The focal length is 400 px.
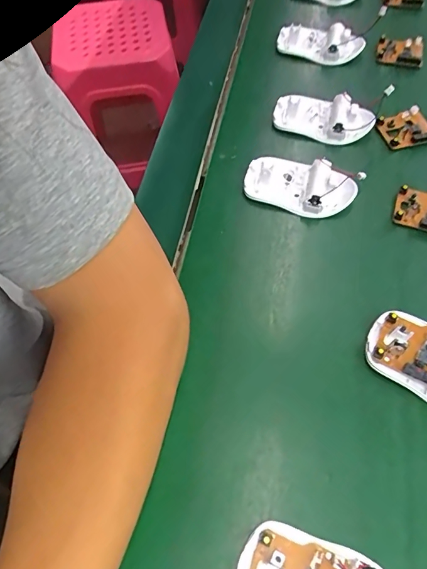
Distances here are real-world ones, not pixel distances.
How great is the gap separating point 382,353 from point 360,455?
71 mm

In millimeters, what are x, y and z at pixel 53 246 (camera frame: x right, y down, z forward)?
(-84, -20, 211)

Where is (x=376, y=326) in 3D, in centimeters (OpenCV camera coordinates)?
(12.1, 3.1, 29.9)

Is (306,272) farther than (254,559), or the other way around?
(306,272)

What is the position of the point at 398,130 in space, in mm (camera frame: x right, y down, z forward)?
(178, -148, 387)

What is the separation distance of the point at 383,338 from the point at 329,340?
0.137ft

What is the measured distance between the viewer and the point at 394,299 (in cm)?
31.6

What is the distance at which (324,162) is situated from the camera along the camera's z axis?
355 millimetres

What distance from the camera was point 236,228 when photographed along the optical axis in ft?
1.237

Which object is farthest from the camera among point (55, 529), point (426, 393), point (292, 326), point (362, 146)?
point (362, 146)

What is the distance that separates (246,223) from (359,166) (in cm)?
12.3

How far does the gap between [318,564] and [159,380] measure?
5.34 inches

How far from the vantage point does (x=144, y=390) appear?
223mm

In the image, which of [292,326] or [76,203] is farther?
[292,326]

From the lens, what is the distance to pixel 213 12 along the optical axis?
464mm

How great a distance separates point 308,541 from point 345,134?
0.341 meters

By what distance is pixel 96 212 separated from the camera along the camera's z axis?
0.219m

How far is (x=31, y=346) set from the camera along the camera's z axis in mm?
364

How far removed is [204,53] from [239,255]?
0.250 metres

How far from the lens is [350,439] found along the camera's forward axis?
28.5 centimetres

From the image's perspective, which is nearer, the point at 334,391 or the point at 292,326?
the point at 334,391

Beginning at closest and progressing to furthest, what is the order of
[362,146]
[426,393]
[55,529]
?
1. [55,529]
2. [426,393]
3. [362,146]

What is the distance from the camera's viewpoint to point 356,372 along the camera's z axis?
29.8 centimetres
